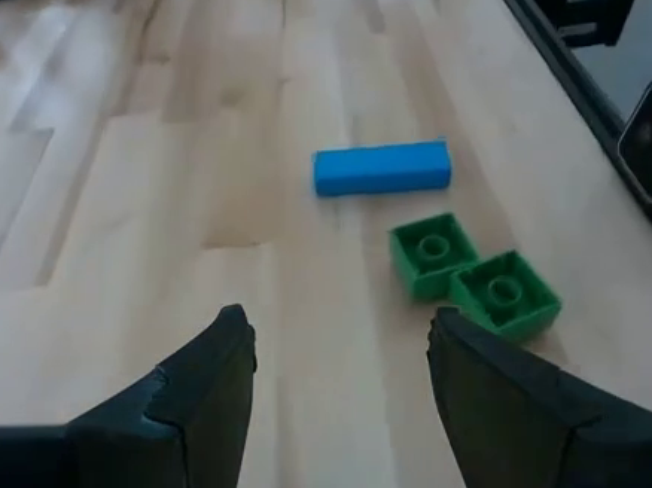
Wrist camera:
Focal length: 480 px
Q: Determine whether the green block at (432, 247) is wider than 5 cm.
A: No
